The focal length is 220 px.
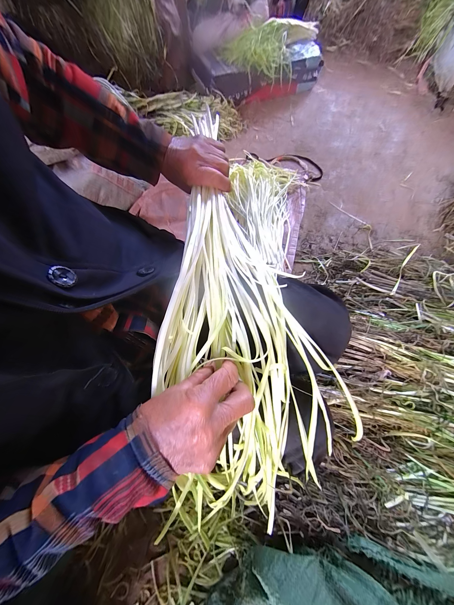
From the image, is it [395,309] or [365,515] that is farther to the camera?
[395,309]

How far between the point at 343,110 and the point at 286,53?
1.430 feet

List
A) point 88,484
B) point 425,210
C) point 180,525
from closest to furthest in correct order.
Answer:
point 88,484
point 180,525
point 425,210

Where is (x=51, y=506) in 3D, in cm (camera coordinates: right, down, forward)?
(-13.8, 16.0, 16.9)

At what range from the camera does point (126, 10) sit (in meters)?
1.004

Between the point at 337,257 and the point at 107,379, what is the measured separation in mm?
828

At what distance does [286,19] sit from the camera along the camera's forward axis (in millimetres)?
1140

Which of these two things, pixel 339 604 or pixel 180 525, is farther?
pixel 180 525

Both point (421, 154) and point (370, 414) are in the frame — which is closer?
point (370, 414)

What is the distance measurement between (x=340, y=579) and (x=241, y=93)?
1.811 m

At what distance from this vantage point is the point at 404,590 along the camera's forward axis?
31.3 cm

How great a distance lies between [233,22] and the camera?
1.113 meters

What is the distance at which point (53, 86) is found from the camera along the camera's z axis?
259 mm

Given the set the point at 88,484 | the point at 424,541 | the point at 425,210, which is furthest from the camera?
the point at 425,210

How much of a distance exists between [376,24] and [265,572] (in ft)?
8.186

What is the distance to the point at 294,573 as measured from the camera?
311mm

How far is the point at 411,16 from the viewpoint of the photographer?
1.355m

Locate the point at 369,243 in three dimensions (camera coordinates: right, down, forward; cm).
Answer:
(56.1, -23.1, 84.8)

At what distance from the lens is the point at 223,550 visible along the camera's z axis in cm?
50.0

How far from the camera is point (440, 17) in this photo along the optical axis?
1.249 metres

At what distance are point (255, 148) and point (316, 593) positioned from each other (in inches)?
59.67

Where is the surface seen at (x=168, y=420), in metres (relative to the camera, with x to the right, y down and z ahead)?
(-0.051, 0.103, 0.188)

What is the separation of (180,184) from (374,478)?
2.055ft
